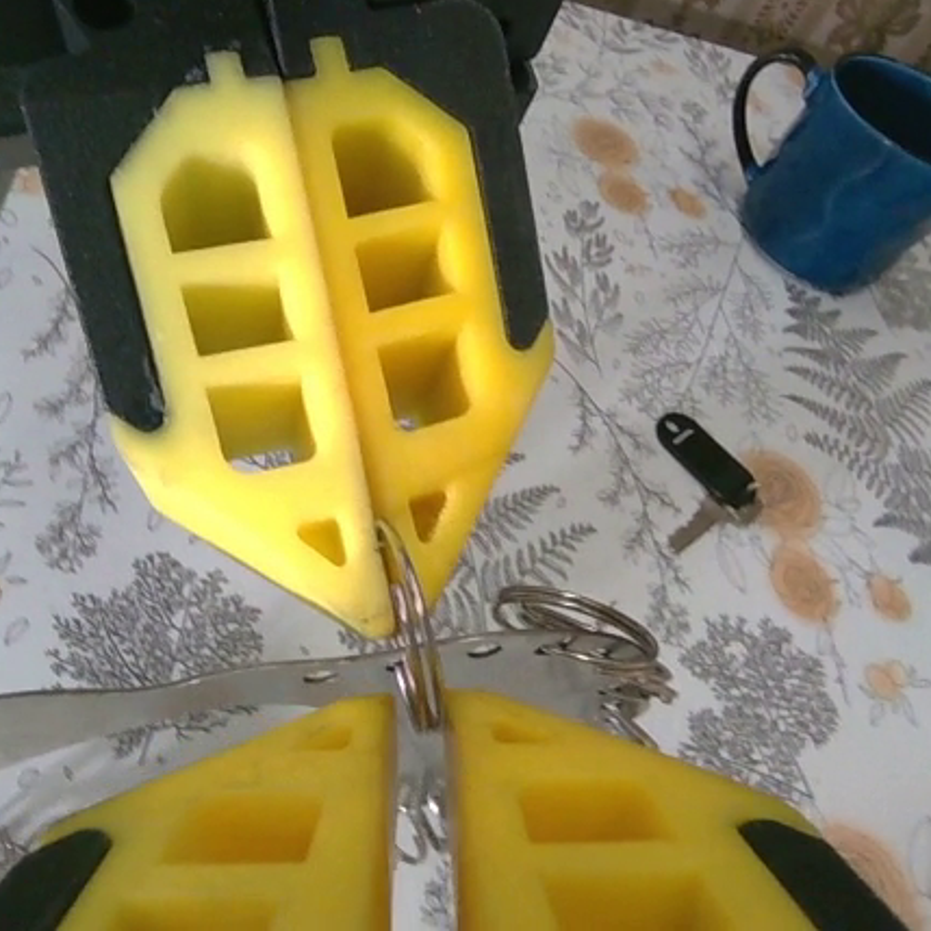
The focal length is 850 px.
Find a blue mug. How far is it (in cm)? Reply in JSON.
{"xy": [886, 148], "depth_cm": 36.6}
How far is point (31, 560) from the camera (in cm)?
24.9
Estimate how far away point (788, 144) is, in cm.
41.7
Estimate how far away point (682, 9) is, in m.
0.63
